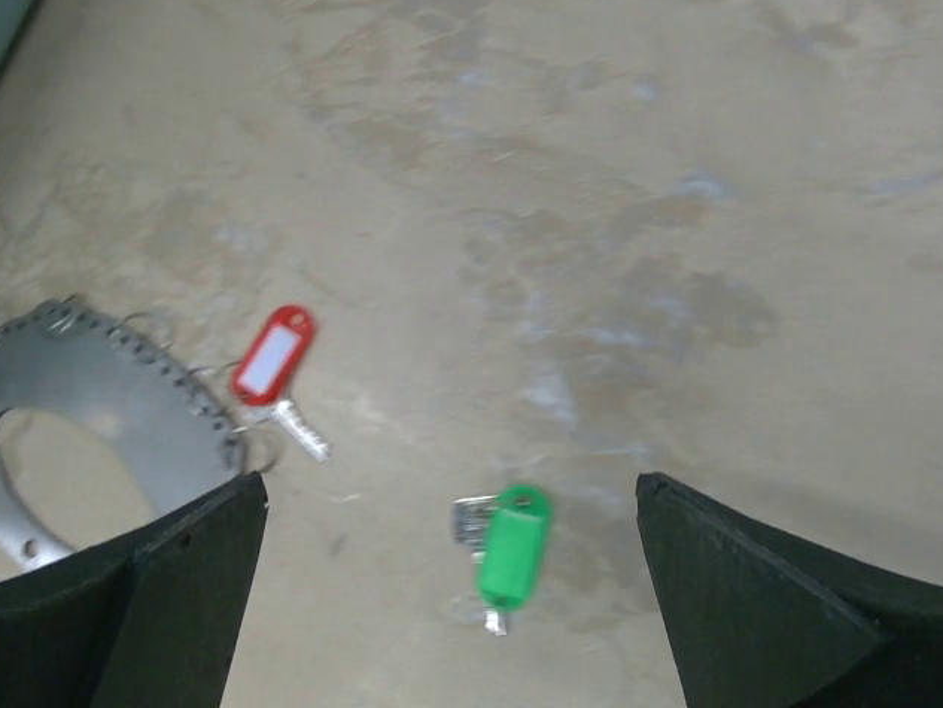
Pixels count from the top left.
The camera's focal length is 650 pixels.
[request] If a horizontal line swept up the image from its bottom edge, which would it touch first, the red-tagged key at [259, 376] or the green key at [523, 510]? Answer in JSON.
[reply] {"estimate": "the green key"}
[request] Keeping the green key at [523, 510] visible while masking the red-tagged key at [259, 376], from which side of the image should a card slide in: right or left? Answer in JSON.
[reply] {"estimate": "left"}
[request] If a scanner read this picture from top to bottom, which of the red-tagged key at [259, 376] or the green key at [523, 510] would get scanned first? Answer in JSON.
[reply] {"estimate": "the red-tagged key"}
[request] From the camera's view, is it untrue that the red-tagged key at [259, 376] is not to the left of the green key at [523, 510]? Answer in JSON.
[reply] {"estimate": "yes"}
